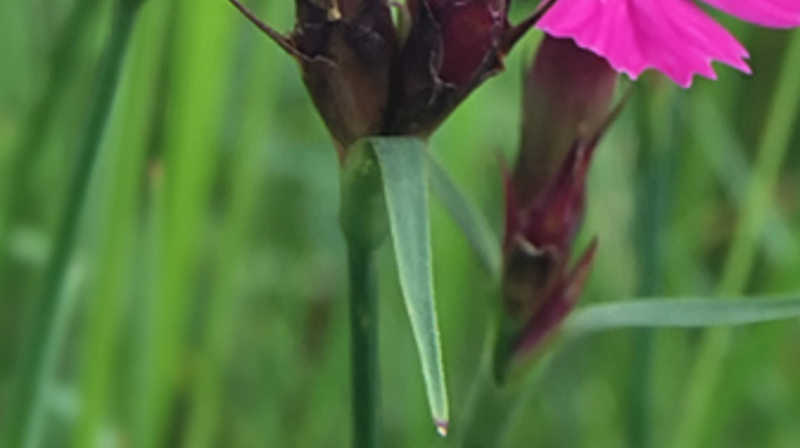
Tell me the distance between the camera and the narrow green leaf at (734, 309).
13.2 cm

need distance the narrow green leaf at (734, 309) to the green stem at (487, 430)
1.7 cm

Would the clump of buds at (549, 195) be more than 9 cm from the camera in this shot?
Yes

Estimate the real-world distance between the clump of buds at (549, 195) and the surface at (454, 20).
1.3 cm

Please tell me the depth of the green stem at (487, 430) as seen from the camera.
14.3 cm

